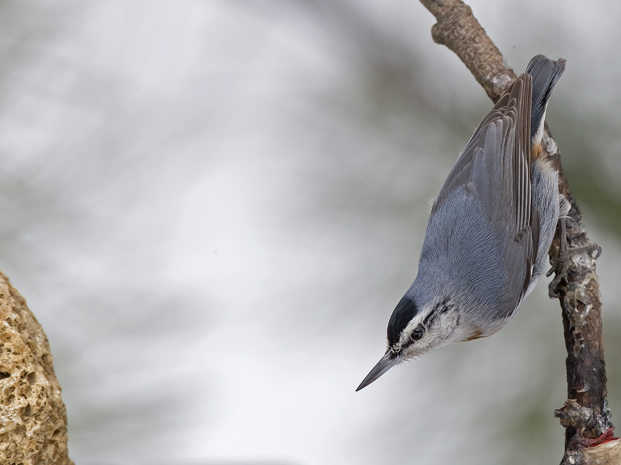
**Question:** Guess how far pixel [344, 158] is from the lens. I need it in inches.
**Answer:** About 10.5 in from the camera.

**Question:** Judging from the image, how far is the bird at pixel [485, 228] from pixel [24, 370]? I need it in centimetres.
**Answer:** 14.5 cm

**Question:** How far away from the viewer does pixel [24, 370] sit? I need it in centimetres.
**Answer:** Its depth is about 18.2 cm.

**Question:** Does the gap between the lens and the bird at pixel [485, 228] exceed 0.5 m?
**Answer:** no

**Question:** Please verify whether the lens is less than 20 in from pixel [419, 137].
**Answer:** yes

